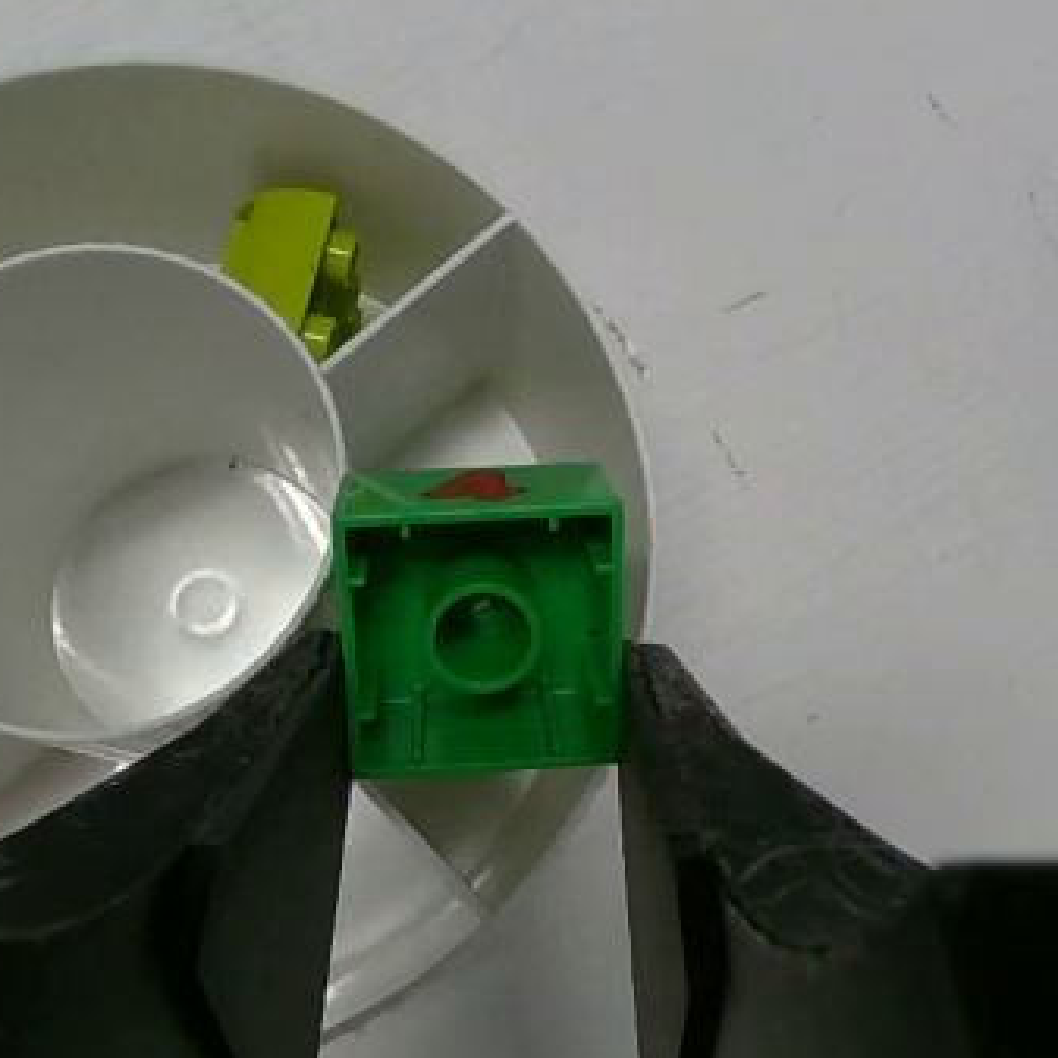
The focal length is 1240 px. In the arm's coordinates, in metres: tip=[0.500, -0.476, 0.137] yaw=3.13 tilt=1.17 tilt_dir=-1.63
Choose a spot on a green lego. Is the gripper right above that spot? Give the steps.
Green lego: at (481, 579)
Going straight down, the gripper lands at: (487, 668)
Error right in the picture ~ -0.002 m
Error up in the picture ~ 0.007 m
Picture right, in the arm's axes = (cos(yaw), sin(yaw)) = (cos(3.13), sin(3.13)) = (-1.000, 0.012)
Picture up, in the arm's axes = (-sin(yaw), cos(yaw)) = (-0.012, -1.000)
Move = error right * picture right + error up * picture up = -0.002 * (-1.000, 0.012) + 0.007 * (-0.012, -1.000) = (0.002, -0.007) m
New position = tip + move = (0.500, -0.476) + (0.002, -0.007) = (0.502, -0.483) m
Distance to move = sqrt(0.002**2 + (-0.007)**2) = 0.007 m
Lined up (within 0.02 m)? 0.007 < 0.02, so yes
